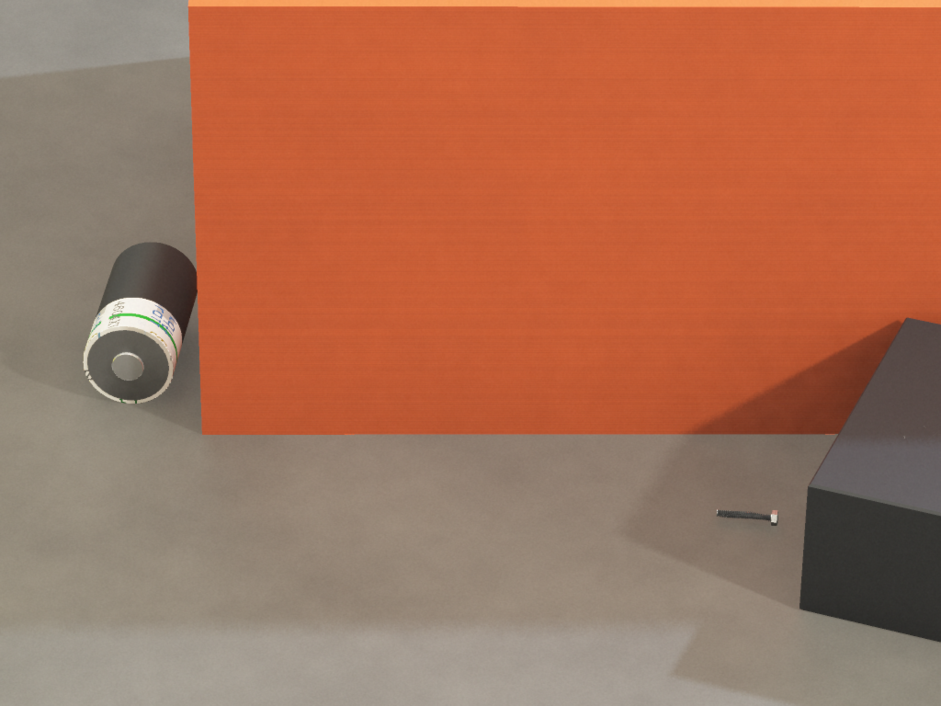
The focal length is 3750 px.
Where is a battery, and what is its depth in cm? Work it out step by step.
Pixel: (141, 323)
Opposite edges: (98, 308), (184, 337)
Size in pixels = √((184 − 98)² + (337 − 308)²) = 91 px
Real size ≈ 3.3 cm
Distance from the camera = focal length × real size ÷ size in pixels = 3750 × 3.3 ÷ 91 = 136.0 cm
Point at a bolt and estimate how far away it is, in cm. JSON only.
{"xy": [751, 516], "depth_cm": 129.3}
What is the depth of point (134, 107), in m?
1.551
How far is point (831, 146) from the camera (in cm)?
128.2
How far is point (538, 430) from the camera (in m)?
1.340
